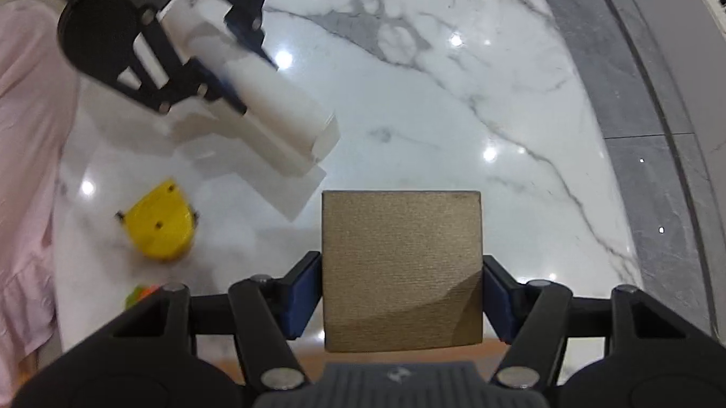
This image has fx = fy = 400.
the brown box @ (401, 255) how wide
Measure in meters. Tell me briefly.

The span of the brown box @ (401, 255) from edge to edge is 0.050 metres.

